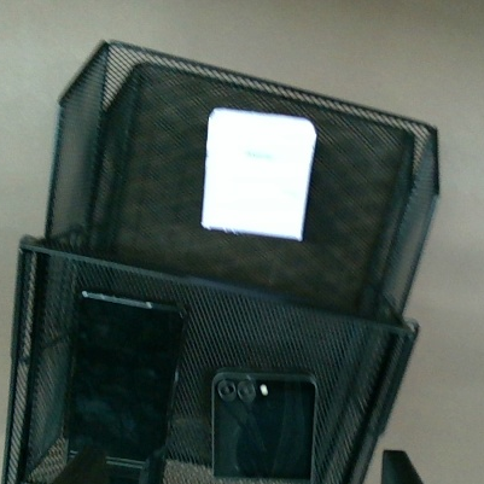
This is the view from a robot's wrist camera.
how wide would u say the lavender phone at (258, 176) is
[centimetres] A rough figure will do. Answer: about 7cm
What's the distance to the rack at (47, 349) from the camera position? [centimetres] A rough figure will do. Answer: about 34cm
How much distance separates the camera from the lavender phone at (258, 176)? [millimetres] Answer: about 335mm
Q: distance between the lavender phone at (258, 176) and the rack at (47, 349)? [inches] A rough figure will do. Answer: about 8in
